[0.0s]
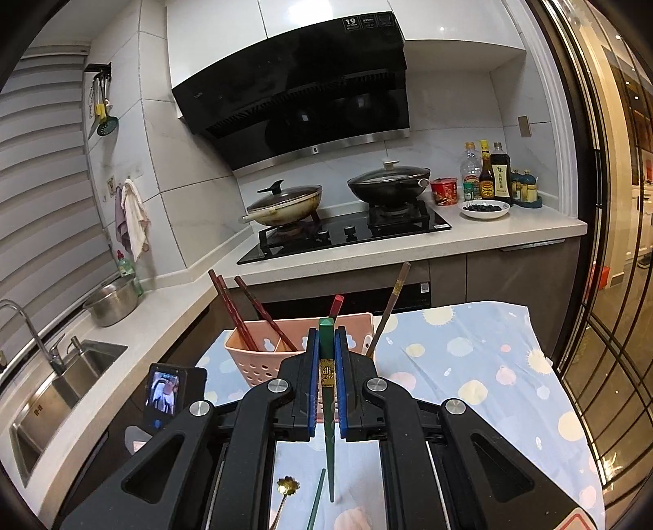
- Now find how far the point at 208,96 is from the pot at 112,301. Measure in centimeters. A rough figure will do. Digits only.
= 85
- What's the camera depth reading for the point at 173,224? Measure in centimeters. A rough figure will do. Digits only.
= 78
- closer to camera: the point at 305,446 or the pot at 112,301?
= point at 305,446
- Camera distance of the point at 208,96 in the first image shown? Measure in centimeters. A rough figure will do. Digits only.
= 72
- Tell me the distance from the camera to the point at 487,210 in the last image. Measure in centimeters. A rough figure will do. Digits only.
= 76
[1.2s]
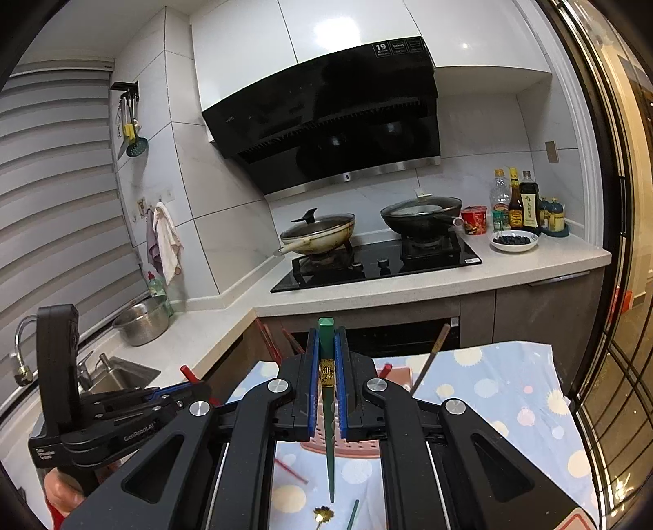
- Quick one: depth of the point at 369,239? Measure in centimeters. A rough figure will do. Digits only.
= 124
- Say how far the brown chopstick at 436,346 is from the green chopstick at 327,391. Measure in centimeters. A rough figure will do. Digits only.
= 22
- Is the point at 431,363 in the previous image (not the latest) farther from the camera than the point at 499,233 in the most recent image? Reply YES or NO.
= NO
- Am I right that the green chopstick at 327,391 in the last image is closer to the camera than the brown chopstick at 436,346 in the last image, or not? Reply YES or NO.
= YES
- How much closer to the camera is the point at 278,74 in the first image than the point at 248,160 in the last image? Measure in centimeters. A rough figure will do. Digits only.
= 37
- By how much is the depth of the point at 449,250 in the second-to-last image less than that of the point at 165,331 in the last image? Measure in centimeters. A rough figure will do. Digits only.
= 17
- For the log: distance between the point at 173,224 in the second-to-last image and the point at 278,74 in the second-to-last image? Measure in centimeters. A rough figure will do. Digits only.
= 66
